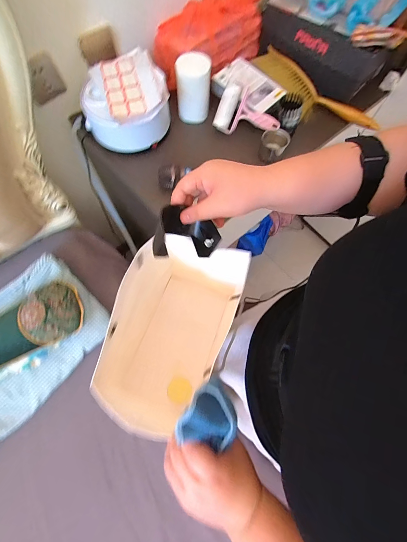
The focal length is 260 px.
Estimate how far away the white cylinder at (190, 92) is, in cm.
65.0
